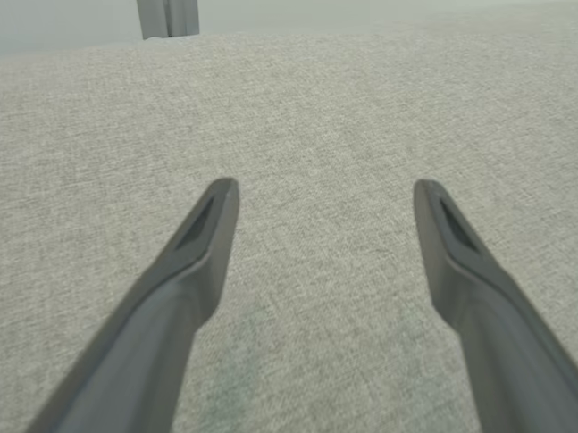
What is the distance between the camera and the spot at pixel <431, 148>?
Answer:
roughly 19.6 cm
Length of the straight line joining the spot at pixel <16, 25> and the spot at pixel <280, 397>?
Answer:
roughly 54.8 cm
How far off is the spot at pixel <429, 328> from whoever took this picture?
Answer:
roughly 13.3 cm
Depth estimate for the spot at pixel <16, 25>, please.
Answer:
roughly 48.5 cm
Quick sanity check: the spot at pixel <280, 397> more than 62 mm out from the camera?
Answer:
yes
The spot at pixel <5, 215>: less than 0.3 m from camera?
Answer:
yes
